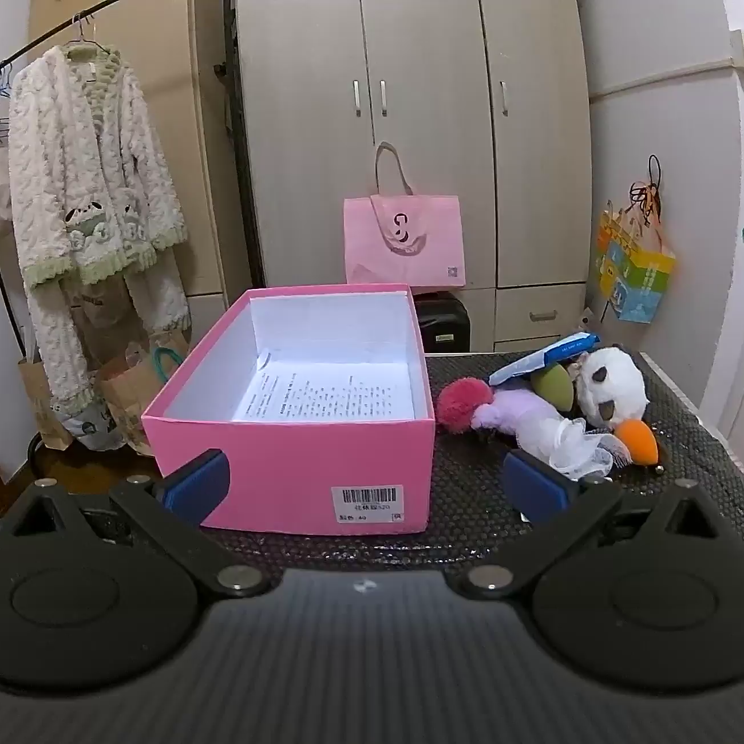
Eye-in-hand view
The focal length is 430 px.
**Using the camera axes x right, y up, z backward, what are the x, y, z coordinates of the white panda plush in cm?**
(23.9, -2.1, -37.1)

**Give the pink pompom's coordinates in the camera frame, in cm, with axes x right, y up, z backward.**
(9.7, -4.4, -41.3)

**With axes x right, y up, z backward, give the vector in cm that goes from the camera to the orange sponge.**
(25.4, -7.4, -34.1)

